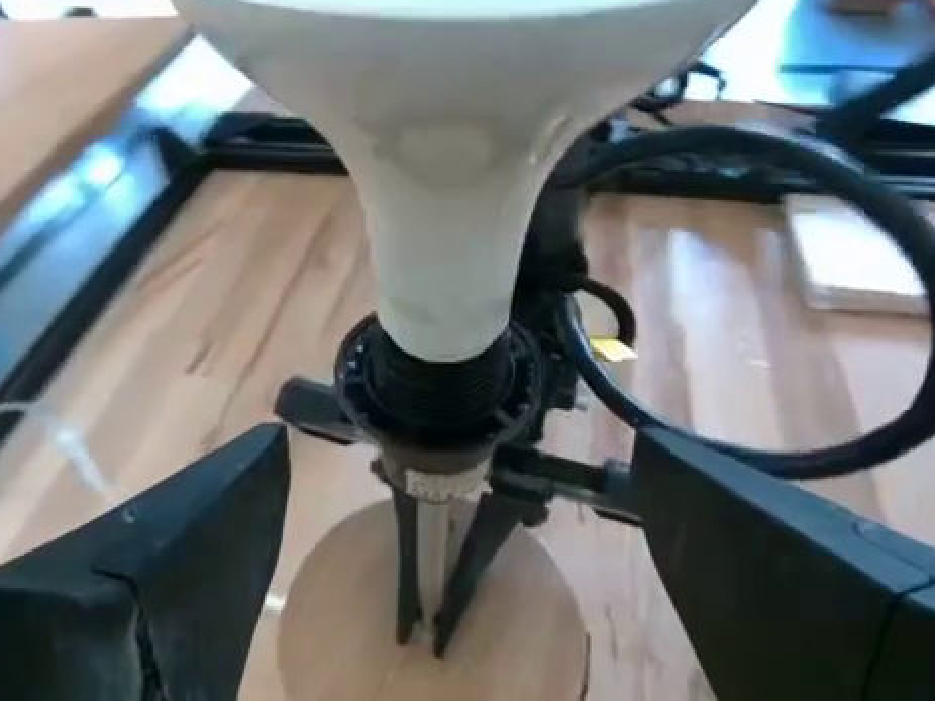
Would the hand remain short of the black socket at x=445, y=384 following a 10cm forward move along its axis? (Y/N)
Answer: N
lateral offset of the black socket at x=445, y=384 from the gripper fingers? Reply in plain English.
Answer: 0.6cm right.
